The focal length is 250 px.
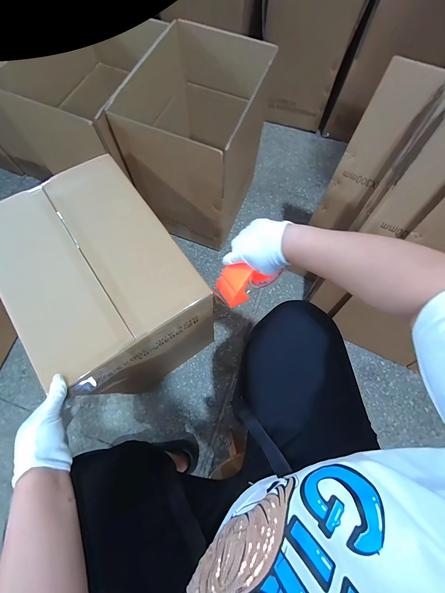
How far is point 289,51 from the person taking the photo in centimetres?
93.2

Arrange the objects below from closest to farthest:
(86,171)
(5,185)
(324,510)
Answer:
1. (324,510)
2. (86,171)
3. (5,185)

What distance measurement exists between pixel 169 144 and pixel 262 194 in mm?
528

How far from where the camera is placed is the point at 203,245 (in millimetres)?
987

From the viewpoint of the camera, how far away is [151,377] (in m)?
0.69

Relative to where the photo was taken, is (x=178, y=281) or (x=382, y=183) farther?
(x=382, y=183)

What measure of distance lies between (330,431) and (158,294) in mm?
390

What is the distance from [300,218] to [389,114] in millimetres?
508

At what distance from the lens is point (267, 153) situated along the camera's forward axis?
1139 millimetres

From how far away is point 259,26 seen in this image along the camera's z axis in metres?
0.90

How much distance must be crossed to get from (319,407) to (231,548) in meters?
0.29

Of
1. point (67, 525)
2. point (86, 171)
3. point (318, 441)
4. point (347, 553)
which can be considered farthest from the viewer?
point (86, 171)

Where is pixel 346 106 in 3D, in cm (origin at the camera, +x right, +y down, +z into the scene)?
(52.4, -80.4, 106.1)

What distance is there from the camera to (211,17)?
0.80 meters

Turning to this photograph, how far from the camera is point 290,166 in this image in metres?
1.12

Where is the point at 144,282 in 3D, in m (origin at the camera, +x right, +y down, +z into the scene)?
(-0.141, -0.026, 0.455)

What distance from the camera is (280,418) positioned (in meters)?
0.46

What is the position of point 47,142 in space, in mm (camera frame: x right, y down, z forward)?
(-529, -465, 755)

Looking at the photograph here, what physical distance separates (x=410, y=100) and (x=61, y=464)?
886 millimetres

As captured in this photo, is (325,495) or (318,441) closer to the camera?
(325,495)

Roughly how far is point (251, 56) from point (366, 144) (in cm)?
41.2

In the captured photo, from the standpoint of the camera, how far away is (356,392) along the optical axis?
45.0cm

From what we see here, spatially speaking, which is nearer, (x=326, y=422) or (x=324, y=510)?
(x=324, y=510)
